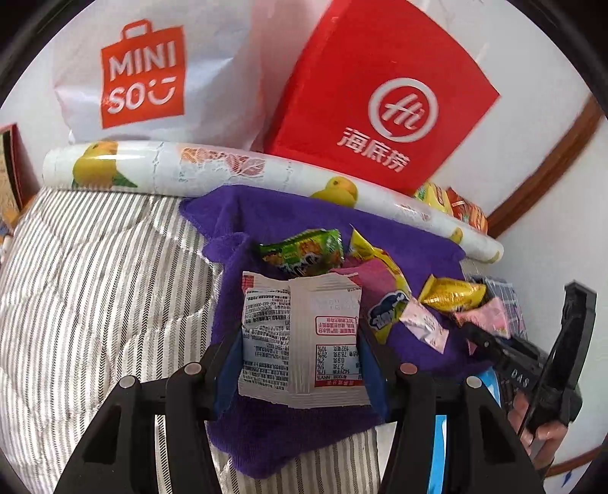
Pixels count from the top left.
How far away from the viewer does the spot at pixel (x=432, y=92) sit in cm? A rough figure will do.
17 cm
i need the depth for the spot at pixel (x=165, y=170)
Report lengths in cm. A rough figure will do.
17 cm
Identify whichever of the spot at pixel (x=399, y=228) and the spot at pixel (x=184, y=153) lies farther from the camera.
the spot at pixel (x=399, y=228)
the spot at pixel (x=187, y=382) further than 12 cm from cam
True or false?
false
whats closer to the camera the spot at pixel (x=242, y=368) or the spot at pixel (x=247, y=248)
the spot at pixel (x=242, y=368)
